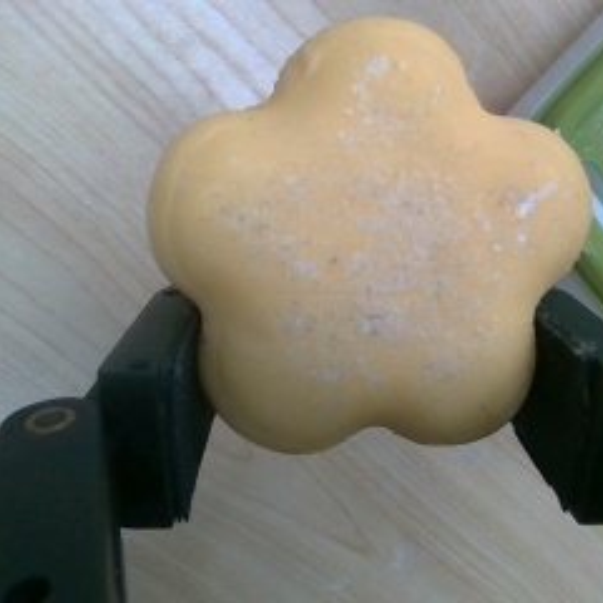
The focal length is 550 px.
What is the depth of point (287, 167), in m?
0.073
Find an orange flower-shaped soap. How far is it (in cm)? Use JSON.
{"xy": [365, 237], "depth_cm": 7.4}
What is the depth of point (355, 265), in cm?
7.4
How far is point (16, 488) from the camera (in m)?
0.057
